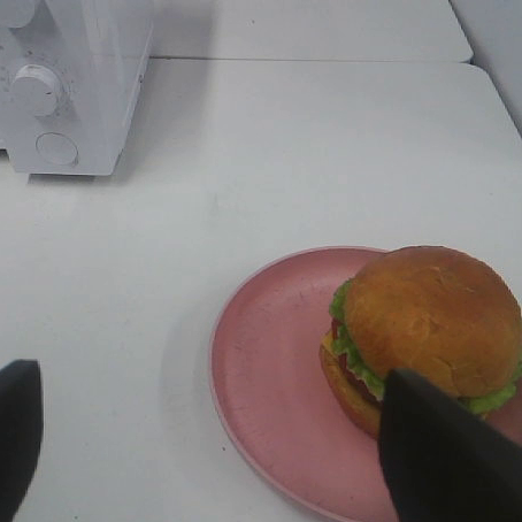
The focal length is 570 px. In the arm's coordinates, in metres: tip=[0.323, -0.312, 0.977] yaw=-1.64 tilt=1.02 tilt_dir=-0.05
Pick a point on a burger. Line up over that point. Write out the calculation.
Burger: at (431, 316)
Going straight down, the gripper lands: below the picture
Offset right in the picture ≈ 0.105 m
Offset up in the picture ≈ 0.115 m
Picture right, in the arm's axes = (cos(yaw), sin(yaw)) = (cos(-1.64), sin(-1.64)) = (-0.069, -0.998)
Picture up, in the arm's axes = (-sin(yaw), cos(yaw)) = (0.998, -0.069)
Move = offset right × picture right + offset up × picture up = 0.105 × (-0.069, -0.998) + 0.115 × (0.998, -0.069) = (0.108, -0.113) m
New position = tip + move = (0.323, -0.312) + (0.108, -0.113) = (0.431, -0.425) m
Length of the move = √(0.108² + (-0.113)²) = 0.156 m
Lined up before moving (within 0.02 m)? 0.156 ≥ 0.02, so no
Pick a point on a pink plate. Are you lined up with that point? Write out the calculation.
Pink plate: at (271, 367)
Going straight down, the gripper lands: below the picture
Offset right in the picture ≈ 0.032 m
Offset up in the picture ≈ 0.133 m
Picture right, in the arm's axes = (cos(yaw), sin(yaw)) = (cos(-1.64), sin(-1.64)) = (-0.069, -0.998)
Picture up, in the arm's axes = (-sin(yaw), cos(yaw)) = (0.998, -0.069)
Move = offset right × picture right + offset up × picture up = 0.032 × (-0.069, -0.998) + 0.133 × (0.998, -0.069) = (0.131, -0.041) m
New position = tip + move = (0.323, -0.312) + (0.131, -0.041) = (0.454, -0.353) m
Length of the move = √(0.131² + (-0.041)²) = 0.137 m
Lined up (within 0.02 m)? 0.137 ≥ 0.02, so no
